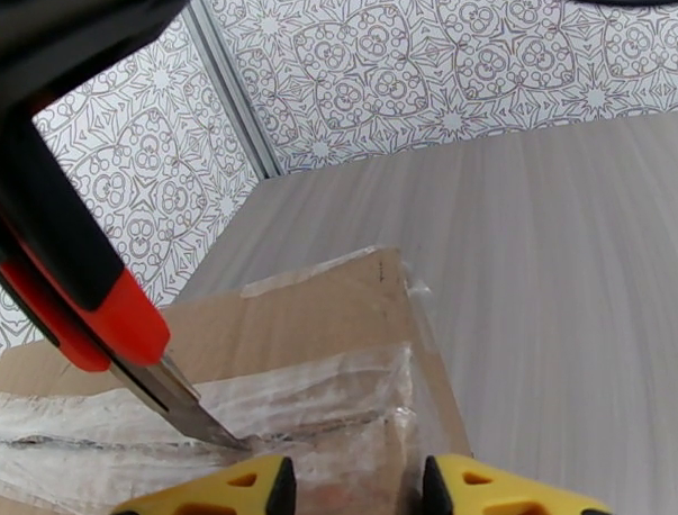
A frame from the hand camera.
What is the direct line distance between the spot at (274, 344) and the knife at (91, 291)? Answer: The distance is about 7.3 centimeters.
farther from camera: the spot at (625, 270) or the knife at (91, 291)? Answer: The more distant is the spot at (625, 270).
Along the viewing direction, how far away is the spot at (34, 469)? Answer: About 13.5 centimeters.
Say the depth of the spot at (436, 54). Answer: The spot at (436, 54) sits about 57.8 centimeters away.
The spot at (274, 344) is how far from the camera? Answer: Maybe 14.4 centimeters.
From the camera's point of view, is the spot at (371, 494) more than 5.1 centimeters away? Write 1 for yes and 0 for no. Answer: 1
